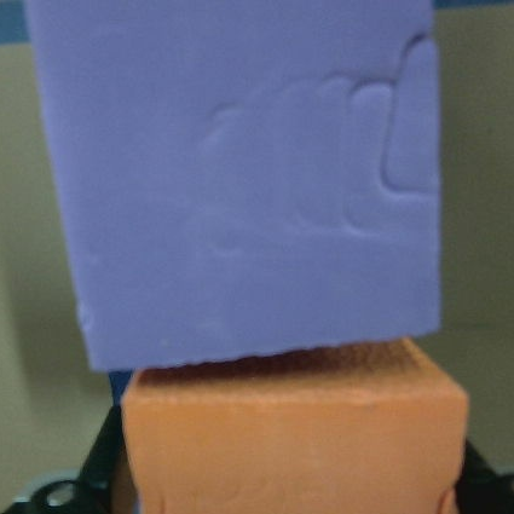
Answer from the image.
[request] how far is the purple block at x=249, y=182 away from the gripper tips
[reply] 9.9 cm away.
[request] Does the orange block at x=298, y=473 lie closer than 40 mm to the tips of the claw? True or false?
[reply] False
